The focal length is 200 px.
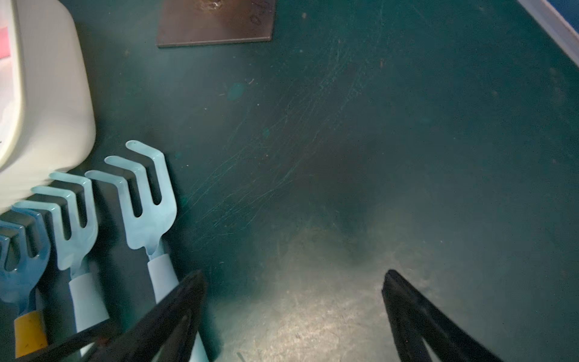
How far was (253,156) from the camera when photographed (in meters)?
0.199

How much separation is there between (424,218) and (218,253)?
18.2cm

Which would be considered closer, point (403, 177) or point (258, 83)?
point (403, 177)

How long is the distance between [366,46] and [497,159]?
5.42 inches

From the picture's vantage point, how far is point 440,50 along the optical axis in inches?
6.87

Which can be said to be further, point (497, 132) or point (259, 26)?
point (259, 26)

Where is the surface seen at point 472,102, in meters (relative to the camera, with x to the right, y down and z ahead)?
(0.150, -0.055, 0.164)

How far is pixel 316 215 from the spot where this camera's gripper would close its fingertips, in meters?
0.089

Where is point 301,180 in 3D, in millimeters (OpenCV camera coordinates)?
(13, 4, 186)

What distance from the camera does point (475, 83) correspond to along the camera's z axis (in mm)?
166

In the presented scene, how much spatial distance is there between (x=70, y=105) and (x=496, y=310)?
16.36 inches

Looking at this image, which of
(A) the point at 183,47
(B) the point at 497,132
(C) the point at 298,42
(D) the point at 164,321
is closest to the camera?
(D) the point at 164,321

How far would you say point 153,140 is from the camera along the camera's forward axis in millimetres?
226

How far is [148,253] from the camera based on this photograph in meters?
0.203

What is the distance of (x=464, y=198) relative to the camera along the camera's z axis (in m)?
0.157

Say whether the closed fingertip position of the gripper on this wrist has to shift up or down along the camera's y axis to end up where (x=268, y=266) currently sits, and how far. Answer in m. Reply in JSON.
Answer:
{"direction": "down", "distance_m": 0.026}

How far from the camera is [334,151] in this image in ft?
0.600

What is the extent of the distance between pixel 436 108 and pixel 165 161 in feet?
0.862

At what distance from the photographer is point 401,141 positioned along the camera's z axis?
6.78 inches

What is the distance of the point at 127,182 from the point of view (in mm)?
226

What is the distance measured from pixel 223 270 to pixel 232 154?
10.4cm

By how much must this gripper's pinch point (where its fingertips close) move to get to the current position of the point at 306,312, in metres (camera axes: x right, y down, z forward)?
(0.015, 0.057, 0.076)

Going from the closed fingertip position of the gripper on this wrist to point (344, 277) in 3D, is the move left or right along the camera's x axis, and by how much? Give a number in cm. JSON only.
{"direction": "right", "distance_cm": 4.6}

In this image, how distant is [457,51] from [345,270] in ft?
0.644

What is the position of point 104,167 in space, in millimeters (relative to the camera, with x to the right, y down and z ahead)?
(-213, -8, 236)

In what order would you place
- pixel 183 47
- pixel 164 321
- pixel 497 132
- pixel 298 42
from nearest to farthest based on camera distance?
1. pixel 164 321
2. pixel 497 132
3. pixel 298 42
4. pixel 183 47

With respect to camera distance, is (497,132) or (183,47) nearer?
(497,132)
